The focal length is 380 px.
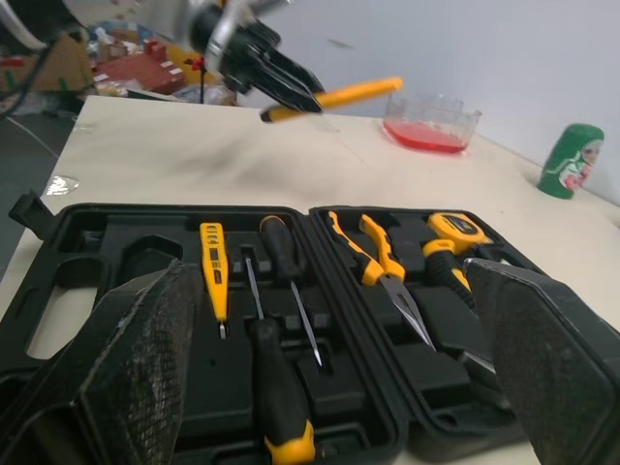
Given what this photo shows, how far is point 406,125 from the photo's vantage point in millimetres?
806

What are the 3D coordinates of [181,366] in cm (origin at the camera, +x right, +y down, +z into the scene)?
(-2.7, 2.9, 8.2)

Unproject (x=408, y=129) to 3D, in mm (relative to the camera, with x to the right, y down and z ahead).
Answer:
(200, -203, 783)

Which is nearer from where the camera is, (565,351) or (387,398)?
(565,351)

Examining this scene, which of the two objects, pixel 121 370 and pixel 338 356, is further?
pixel 338 356

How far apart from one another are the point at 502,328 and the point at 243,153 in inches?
19.19

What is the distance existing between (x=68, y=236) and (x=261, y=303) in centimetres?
15.0

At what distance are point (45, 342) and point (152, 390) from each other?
0.217 metres

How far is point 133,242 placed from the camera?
0.286 meters

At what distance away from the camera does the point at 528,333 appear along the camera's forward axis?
0.074m

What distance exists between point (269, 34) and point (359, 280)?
0.229 metres

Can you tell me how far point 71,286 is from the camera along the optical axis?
0.850ft

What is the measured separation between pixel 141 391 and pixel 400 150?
683mm

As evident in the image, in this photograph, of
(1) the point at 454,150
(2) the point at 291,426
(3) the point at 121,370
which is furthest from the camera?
(1) the point at 454,150

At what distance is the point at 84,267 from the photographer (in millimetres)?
255

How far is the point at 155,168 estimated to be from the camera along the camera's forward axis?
44.9cm

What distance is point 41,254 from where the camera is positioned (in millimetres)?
247

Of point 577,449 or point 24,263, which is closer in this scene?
point 577,449

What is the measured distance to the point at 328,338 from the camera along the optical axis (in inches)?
9.49

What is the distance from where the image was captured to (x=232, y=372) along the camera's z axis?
0.674 feet

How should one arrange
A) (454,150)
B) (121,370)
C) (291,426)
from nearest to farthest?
(121,370) → (291,426) → (454,150)

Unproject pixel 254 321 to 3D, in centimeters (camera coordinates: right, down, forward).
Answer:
(-3.4, 5.6, 23.7)

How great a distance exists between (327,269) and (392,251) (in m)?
0.079
